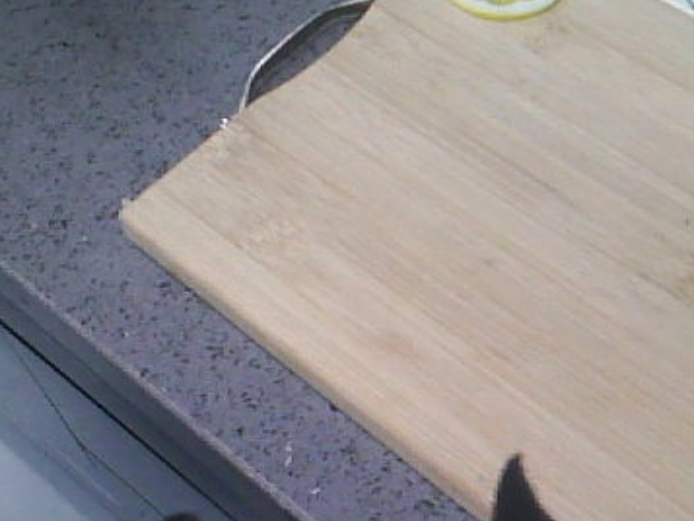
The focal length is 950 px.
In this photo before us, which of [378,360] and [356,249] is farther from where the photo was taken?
[356,249]

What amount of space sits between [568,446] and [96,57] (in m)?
0.27

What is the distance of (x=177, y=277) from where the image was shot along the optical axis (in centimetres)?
37.4

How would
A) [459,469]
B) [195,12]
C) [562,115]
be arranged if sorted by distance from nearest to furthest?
[459,469], [562,115], [195,12]

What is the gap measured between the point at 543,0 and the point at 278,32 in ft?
0.39

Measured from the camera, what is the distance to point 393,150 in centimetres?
39.3

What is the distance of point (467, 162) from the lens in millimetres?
389

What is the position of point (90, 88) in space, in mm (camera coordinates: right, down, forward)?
(-115, -77, 433)

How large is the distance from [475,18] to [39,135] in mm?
197

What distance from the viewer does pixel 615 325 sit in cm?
34.7

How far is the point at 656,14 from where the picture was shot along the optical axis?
1.417 feet

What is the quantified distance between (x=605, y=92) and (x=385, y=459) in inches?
7.25

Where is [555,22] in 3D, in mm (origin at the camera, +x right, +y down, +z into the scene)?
(91, -104, 430)

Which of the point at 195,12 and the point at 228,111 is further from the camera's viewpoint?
the point at 195,12

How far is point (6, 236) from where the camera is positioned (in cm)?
39.0

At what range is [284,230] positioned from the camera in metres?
0.37

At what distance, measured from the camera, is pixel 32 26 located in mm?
454

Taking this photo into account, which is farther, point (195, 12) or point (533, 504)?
point (195, 12)

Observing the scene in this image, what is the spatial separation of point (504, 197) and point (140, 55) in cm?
18.2

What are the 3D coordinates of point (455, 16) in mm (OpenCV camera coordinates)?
(48, -108, 433)

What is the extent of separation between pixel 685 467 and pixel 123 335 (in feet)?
0.68

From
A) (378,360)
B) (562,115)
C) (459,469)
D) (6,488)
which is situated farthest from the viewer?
(6,488)

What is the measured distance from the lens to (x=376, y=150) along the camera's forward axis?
1.289 feet
